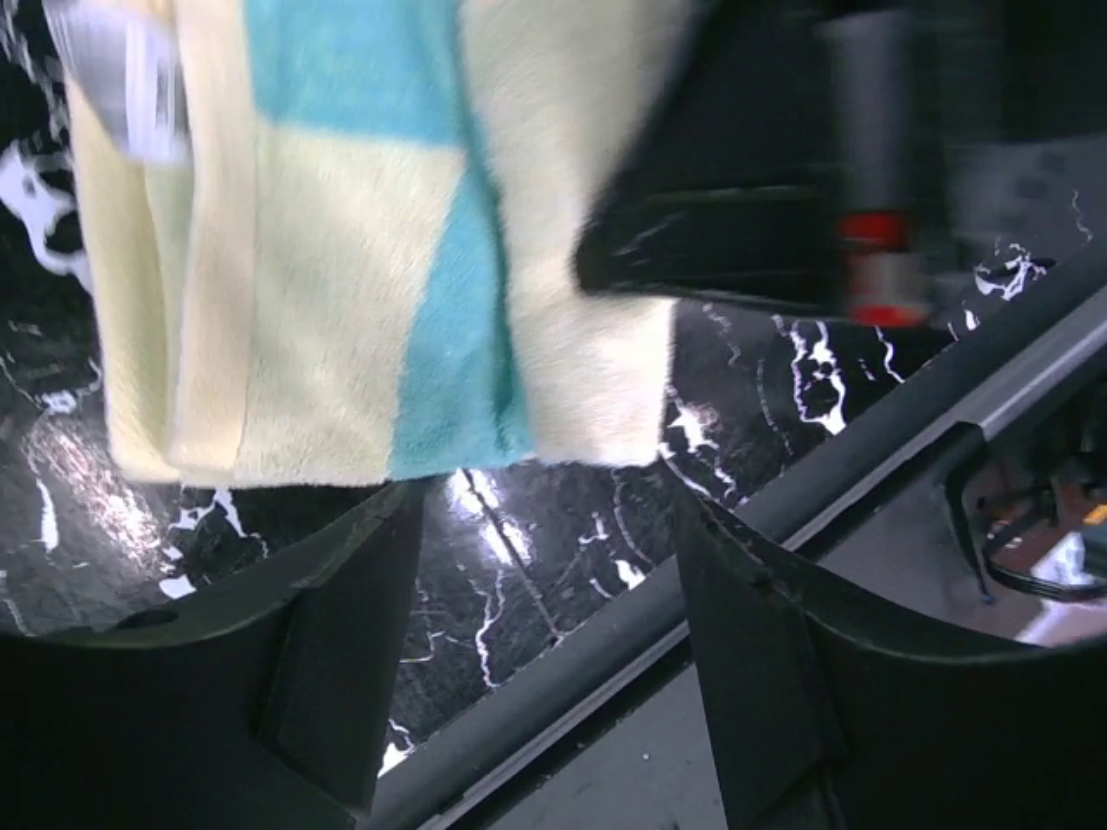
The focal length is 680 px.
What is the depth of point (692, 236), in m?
0.15
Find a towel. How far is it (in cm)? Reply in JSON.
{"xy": [339, 301], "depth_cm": 17.6}
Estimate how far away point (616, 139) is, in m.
0.15
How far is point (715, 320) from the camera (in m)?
0.24
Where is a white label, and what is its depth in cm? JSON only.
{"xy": [116, 52], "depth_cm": 15.4}
